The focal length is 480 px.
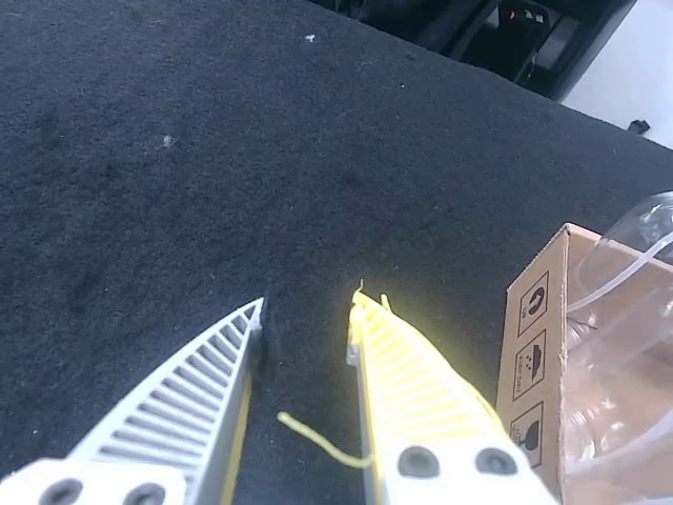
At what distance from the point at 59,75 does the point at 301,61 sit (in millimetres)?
155

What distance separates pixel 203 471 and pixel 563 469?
0.115 metres

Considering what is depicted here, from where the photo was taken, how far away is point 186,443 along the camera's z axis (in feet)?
0.286

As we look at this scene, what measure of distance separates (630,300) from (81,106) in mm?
293

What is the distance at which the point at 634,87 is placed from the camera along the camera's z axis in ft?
4.204

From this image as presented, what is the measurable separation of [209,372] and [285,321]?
104mm

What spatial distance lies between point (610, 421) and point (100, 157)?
27.3 cm

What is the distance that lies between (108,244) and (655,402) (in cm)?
26.3

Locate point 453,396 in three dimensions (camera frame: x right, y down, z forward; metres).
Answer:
(0.025, 0.029, 0.093)

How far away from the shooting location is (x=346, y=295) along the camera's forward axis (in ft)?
0.738

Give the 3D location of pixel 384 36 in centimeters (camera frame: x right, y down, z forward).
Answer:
(4.9, -17.2, 39.5)

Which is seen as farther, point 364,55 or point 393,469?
point 364,55

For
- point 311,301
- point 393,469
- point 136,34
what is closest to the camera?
point 393,469

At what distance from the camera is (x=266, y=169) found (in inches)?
10.47

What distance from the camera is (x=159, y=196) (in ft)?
0.778

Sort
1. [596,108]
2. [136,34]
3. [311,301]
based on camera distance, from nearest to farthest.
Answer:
1. [311,301]
2. [136,34]
3. [596,108]

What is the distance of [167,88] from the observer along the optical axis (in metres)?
0.290

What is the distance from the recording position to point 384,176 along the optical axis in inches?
11.23

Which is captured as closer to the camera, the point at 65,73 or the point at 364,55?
the point at 65,73

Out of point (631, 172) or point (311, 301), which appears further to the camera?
point (631, 172)

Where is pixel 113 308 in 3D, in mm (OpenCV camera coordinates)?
(-86, 25, 195)

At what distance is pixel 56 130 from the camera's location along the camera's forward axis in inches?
9.78

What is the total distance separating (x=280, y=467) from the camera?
0.172 metres
